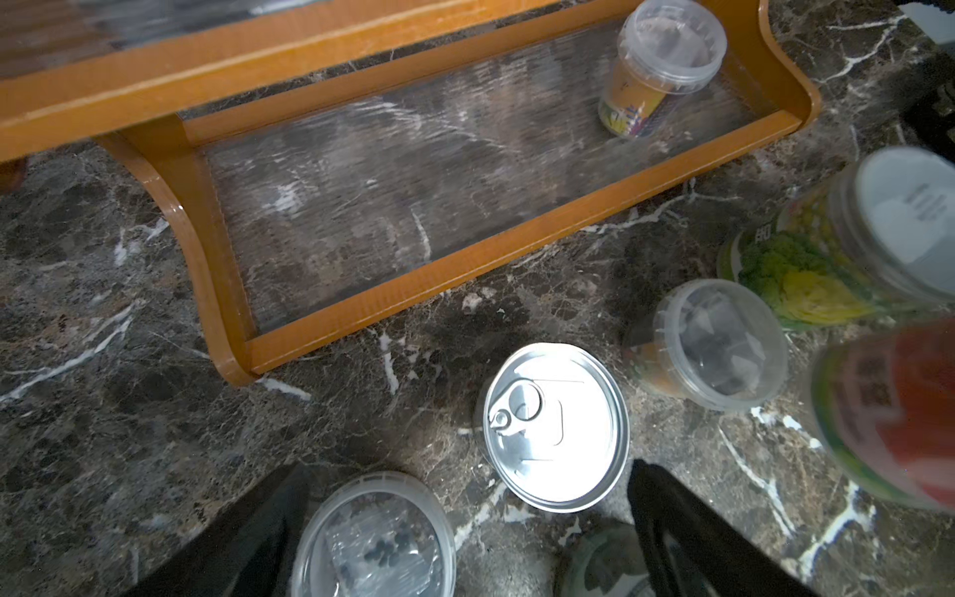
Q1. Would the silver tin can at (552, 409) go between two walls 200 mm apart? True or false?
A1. true

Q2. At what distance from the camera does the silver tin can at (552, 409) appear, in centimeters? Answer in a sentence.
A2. The distance between the lens and the silver tin can at (552, 409) is 17.2 cm.

